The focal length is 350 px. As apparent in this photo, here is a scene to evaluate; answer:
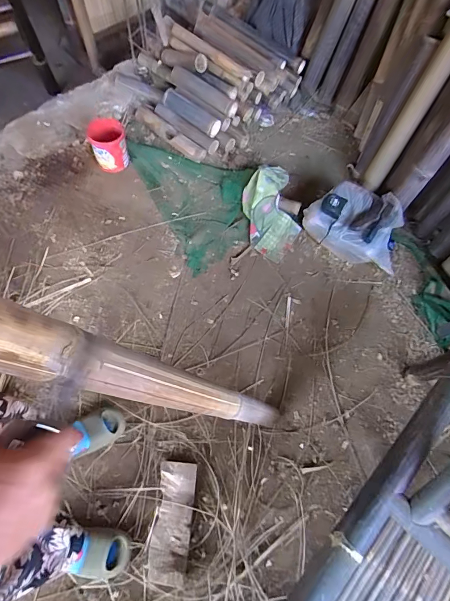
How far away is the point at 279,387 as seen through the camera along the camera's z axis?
3.881ft

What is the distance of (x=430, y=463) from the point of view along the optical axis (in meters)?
1.098

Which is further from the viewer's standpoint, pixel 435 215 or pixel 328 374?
pixel 435 215

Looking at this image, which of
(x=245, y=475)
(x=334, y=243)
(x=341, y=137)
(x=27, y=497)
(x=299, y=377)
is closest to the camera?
(x=27, y=497)

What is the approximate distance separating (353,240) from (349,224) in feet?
0.200

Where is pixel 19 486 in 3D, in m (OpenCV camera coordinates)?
(-0.164, 0.148, 0.283)

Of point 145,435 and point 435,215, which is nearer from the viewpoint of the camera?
point 145,435

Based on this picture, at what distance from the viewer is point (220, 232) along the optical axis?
139.8cm

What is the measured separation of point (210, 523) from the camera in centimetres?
101.0

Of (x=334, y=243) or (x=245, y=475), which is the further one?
(x=334, y=243)

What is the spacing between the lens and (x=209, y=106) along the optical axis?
1526 mm

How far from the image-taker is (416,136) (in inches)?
55.16

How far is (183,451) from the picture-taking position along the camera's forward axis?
42.52 inches

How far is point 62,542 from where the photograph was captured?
0.891 metres

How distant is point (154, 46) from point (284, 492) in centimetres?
194.7

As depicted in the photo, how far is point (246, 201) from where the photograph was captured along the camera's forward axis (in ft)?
4.584

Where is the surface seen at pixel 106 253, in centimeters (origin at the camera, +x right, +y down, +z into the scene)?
(-45.0, -17.8, 134.9)

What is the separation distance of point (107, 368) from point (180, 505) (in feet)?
2.566

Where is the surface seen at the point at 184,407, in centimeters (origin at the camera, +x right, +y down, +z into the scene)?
(-6.5, 17.0, 56.5)

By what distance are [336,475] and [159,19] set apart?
189.4 cm

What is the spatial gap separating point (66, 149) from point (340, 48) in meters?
1.310

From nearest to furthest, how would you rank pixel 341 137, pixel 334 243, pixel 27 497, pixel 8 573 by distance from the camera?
pixel 27 497, pixel 8 573, pixel 334 243, pixel 341 137

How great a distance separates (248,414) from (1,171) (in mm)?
1375
